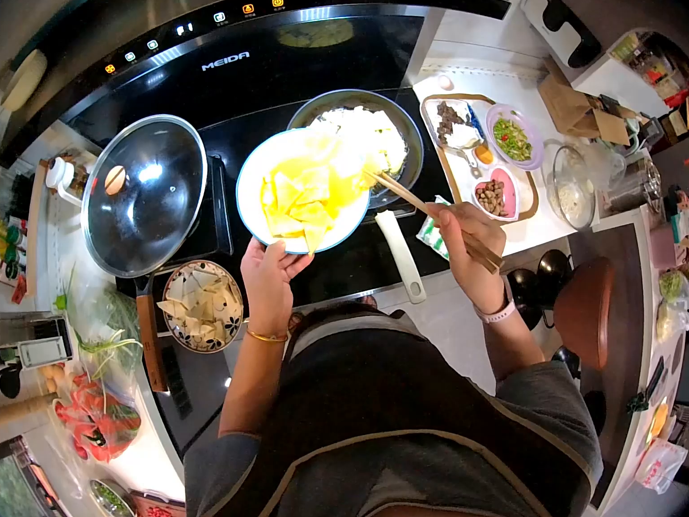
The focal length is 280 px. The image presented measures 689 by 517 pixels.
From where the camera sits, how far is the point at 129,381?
480 mm

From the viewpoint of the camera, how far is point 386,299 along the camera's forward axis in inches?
52.21

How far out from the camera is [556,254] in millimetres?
1337

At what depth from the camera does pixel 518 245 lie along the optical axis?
0.628m

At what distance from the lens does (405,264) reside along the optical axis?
461 millimetres

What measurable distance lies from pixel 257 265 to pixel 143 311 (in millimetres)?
261

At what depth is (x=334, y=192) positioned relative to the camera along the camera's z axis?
0.404 metres

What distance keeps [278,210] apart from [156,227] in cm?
33.3

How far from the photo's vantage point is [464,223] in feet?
0.860

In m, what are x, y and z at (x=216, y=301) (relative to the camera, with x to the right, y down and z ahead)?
(-0.273, 0.092, 0.545)

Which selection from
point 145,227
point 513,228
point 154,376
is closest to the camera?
point 154,376

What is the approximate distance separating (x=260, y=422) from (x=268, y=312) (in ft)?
0.519

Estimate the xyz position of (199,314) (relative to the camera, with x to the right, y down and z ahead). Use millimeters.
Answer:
(-316, 122, 534)

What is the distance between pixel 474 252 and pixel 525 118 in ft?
2.204

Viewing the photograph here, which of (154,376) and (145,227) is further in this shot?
(145,227)

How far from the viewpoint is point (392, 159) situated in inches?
21.14

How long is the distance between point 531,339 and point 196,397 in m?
1.009

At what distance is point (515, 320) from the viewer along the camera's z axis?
13.45 inches

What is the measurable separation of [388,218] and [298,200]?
0.173 metres

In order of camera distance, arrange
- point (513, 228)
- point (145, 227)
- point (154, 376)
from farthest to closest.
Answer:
point (513, 228) → point (145, 227) → point (154, 376)

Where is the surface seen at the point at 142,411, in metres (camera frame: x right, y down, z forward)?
(-0.526, 0.407, 0.496)

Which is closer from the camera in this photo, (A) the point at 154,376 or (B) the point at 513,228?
(A) the point at 154,376
